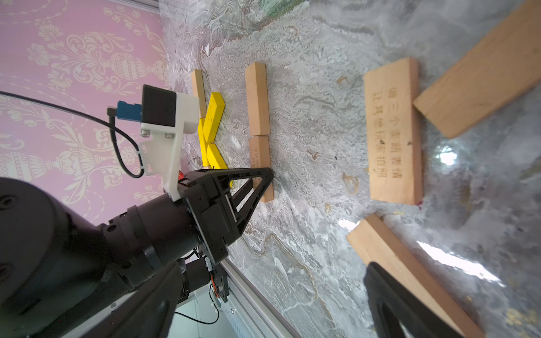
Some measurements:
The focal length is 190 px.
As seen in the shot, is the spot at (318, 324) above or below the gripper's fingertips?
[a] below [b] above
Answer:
a
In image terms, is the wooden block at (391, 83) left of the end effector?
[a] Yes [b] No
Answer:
b
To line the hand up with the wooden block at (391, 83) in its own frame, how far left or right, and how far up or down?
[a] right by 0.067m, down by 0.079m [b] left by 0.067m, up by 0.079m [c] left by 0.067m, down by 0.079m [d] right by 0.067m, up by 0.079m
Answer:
d
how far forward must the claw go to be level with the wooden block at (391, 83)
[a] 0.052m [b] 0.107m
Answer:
a
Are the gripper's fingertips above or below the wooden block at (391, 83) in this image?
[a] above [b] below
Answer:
b
